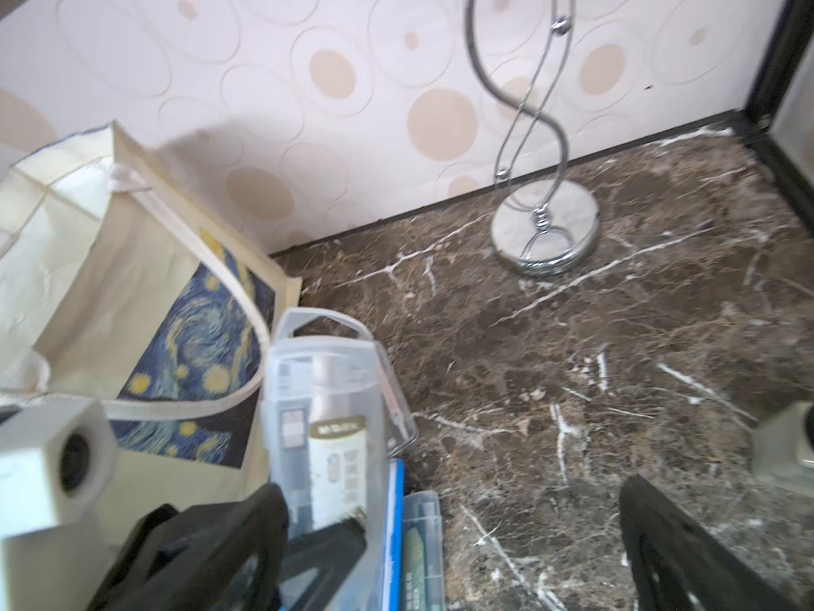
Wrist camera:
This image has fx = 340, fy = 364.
Query: do i go right to grab the cream bag seen at (125, 304)?
Result: no
Query: Does the TCP fall short of the cream bag seen at (125, 304) after 10 in along its heading?
Result: no
